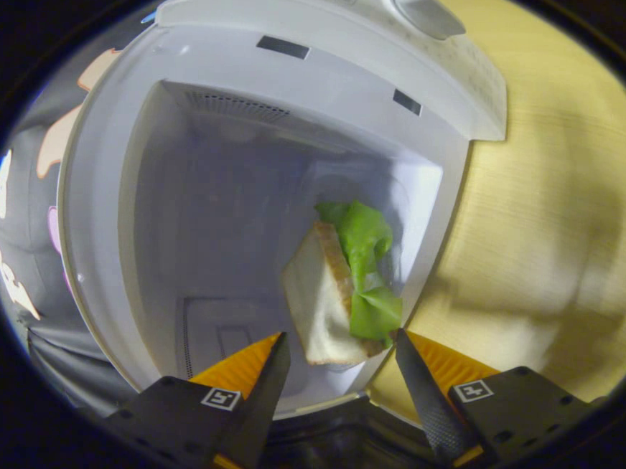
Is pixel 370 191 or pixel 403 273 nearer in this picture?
pixel 403 273

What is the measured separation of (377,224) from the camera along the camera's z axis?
0.506ft

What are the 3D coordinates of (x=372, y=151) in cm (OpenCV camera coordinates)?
(4.3, -7.1, 15.9)

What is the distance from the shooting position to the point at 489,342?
12.1 cm

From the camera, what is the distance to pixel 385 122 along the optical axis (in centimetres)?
10.7

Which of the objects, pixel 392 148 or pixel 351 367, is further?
pixel 351 367

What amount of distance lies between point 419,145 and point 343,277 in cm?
10.8

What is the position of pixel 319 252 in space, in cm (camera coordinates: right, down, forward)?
(0.5, 1.4, 16.4)

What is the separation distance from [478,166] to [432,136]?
2.65 inches

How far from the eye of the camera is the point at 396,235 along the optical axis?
166 millimetres

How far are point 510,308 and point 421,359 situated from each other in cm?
9.2

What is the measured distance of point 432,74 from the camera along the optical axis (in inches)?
2.99

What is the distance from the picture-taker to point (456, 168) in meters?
0.14

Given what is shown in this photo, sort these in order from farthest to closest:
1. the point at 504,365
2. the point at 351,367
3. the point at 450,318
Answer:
the point at 351,367, the point at 450,318, the point at 504,365

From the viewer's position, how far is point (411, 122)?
113 mm

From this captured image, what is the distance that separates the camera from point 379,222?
0.16 metres

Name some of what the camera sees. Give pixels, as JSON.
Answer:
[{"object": "round knob", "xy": [429, 16]}]

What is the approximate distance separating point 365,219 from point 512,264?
0.12 meters
